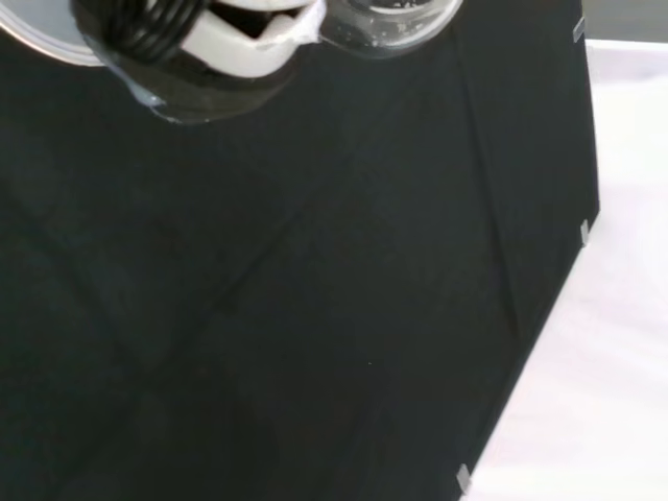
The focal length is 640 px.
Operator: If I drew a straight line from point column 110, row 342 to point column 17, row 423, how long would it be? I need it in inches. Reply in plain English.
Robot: The Euclidean distance from point column 110, row 342 to point column 17, row 423 measures 2.3 in.
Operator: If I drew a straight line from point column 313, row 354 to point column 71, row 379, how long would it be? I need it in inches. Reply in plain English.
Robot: The Euclidean distance from point column 313, row 354 to point column 71, row 379 measures 8.0 in.
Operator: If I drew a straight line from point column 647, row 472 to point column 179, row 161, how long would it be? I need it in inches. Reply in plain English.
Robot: The Euclidean distance from point column 647, row 472 to point column 179, row 161 measures 26.4 in.
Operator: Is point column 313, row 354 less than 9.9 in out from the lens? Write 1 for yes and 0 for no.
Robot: 0
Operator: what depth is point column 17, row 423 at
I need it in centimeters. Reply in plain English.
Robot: From the lens, point column 17, row 423 is about 31.3 cm away.
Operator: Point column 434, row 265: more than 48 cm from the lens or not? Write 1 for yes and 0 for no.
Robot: 1
